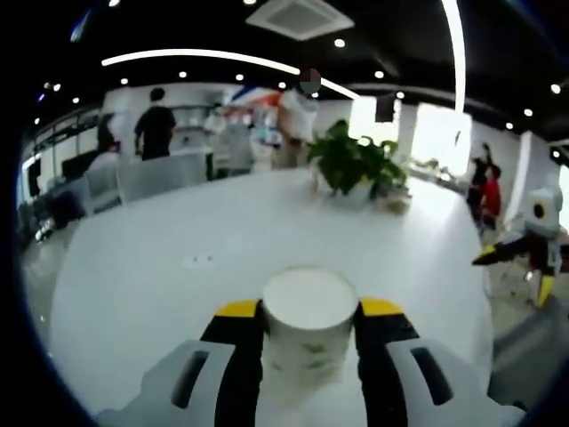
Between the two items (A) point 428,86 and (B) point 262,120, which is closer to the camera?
(A) point 428,86

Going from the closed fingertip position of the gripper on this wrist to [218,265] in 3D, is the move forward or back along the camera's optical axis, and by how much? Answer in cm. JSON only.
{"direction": "forward", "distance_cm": 23.9}

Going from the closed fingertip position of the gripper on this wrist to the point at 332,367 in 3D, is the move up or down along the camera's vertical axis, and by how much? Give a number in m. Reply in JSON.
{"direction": "down", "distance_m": 0.049}

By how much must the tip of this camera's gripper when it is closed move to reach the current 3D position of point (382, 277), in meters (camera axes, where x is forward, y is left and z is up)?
(0.246, -0.173, -0.076)

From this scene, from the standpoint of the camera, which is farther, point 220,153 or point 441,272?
point 220,153

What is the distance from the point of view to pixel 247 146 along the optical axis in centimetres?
221.3

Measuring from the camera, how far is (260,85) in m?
4.425

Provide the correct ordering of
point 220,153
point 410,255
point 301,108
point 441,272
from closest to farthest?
point 441,272, point 410,255, point 301,108, point 220,153

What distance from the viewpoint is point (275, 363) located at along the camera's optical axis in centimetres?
9.7

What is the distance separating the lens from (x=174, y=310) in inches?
9.43

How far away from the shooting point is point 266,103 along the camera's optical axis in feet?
15.682

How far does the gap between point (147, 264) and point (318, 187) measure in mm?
718

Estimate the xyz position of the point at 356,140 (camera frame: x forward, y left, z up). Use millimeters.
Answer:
(625, -190, 285)

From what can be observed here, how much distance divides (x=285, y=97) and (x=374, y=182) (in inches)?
46.28

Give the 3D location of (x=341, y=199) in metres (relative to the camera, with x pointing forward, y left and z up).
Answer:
(0.758, -0.155, 0.079)

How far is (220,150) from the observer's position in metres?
2.360

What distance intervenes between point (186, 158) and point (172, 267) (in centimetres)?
71.6

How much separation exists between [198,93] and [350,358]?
17.671 ft

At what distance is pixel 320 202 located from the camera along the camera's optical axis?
751 mm

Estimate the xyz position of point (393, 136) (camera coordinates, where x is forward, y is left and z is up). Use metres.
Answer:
(4.594, -2.554, 2.349)

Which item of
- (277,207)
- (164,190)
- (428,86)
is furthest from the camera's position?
(428,86)

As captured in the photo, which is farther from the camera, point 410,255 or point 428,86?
point 428,86

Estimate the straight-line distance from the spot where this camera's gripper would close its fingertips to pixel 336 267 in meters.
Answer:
0.289

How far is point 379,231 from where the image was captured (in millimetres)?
563

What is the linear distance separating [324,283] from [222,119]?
416.8 cm

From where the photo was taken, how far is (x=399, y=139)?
4.504 m

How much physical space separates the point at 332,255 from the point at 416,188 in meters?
1.169
